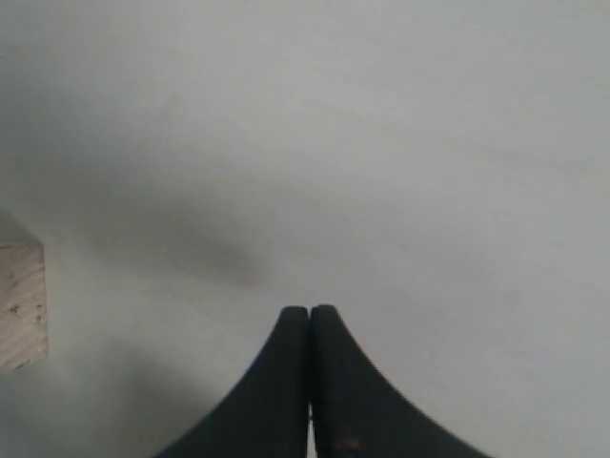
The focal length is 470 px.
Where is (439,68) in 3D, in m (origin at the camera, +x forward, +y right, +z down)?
(0.137, 0.039, -0.041)

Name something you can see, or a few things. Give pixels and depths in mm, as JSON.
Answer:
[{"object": "wooden block", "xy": [21, 305], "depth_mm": 193}]

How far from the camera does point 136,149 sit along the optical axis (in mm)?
182

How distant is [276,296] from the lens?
15.9 cm

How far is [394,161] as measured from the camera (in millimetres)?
142

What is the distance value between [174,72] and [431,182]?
0.10 metres

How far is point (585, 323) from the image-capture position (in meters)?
0.12

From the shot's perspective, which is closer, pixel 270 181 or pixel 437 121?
pixel 437 121

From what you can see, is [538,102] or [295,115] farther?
[295,115]

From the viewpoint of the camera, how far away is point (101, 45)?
0.613 feet

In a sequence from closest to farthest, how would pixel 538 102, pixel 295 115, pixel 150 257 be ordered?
pixel 538 102 < pixel 295 115 < pixel 150 257

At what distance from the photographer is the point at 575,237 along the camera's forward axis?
12.4 cm

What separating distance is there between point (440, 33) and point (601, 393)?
0.348 feet

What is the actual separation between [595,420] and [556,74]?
91 millimetres

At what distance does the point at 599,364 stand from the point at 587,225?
36 millimetres

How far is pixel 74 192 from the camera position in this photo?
195 millimetres

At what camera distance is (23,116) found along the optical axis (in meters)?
0.21

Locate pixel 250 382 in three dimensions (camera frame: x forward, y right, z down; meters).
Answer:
(0.082, -0.009, 0.030)
